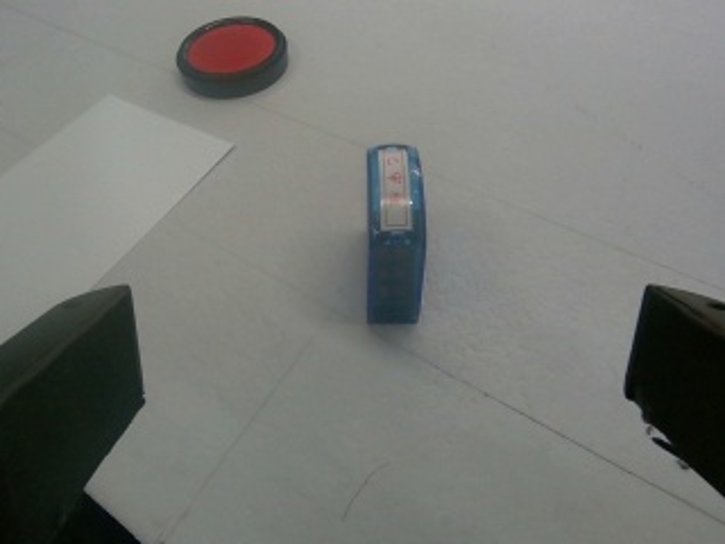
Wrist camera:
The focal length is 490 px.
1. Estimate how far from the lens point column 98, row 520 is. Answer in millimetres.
163
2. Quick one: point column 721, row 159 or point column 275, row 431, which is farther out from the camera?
point column 721, row 159
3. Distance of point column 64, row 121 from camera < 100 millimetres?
no
